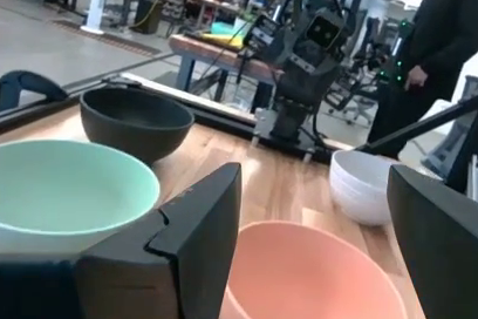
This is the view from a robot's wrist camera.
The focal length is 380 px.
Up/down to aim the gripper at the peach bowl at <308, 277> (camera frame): down
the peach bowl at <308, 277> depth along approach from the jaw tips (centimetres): 18.3
